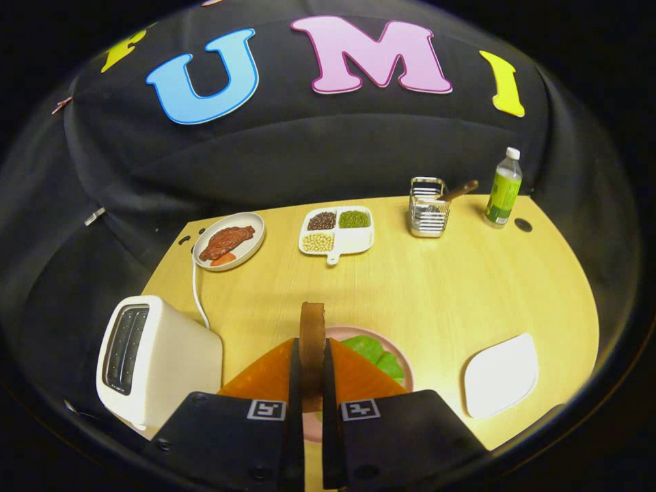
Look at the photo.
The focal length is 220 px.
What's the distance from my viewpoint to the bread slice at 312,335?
12.3 centimetres
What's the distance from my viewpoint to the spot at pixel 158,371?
14.9 centimetres
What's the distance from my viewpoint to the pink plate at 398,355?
25.2 centimetres
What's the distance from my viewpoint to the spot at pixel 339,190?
62.9 centimetres
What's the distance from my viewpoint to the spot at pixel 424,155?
53.5 centimetres
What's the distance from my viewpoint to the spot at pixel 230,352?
31.1 centimetres
